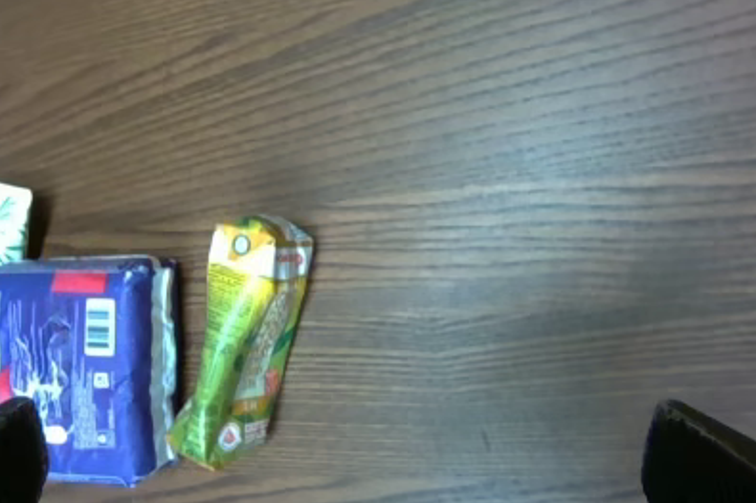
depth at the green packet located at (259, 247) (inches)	13.1
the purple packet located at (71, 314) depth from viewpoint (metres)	0.370
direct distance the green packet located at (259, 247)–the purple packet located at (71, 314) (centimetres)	13.0
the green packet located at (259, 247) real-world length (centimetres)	14.4
